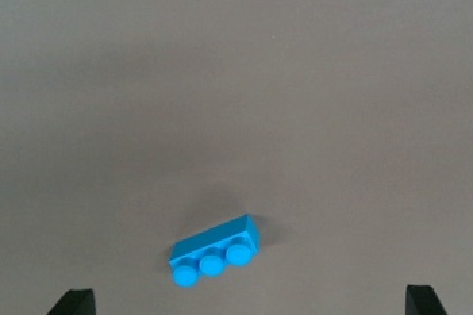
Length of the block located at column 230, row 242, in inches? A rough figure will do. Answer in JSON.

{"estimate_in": 4}

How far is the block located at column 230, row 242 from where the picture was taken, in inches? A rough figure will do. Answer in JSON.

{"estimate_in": 22}

